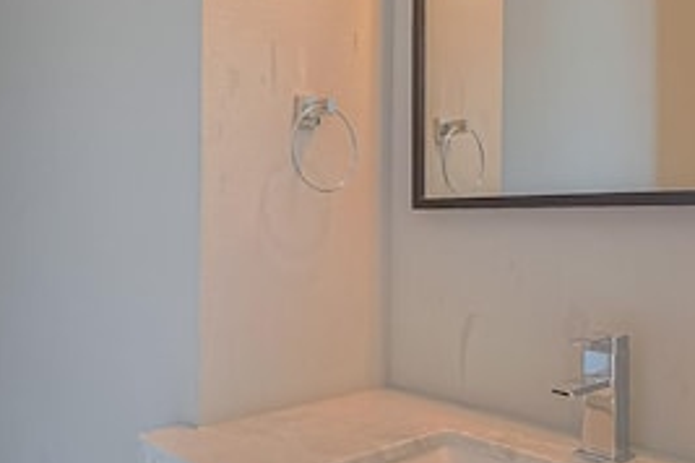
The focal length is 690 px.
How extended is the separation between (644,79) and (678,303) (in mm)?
325

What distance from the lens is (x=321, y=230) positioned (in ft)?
4.15

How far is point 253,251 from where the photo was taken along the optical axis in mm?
1138

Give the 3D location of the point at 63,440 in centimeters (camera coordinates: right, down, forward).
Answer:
(-61, 45, 138)

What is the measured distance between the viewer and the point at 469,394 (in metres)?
1.26

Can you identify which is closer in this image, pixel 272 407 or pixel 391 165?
pixel 272 407

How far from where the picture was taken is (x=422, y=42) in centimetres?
132

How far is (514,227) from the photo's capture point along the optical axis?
1.22m

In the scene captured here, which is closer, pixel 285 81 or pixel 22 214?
pixel 285 81

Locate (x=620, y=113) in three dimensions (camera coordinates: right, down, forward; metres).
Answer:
(0.39, -0.18, 1.12)

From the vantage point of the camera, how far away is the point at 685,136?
1050 millimetres

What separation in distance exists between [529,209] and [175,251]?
22.9 inches

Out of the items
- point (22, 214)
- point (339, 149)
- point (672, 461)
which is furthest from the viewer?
point (22, 214)

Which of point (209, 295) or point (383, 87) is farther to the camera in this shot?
point (383, 87)

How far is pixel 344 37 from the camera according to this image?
129 centimetres

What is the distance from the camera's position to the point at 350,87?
1.30 metres

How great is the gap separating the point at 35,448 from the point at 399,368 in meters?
0.86

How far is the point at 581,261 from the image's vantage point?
3.74ft

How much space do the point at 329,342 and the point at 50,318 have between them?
64cm

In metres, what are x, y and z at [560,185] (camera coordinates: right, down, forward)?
(0.32, -0.07, 1.18)

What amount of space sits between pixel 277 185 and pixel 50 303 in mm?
645

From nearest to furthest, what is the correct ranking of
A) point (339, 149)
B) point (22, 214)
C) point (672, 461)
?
1. point (672, 461)
2. point (339, 149)
3. point (22, 214)

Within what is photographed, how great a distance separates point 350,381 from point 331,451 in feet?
1.13
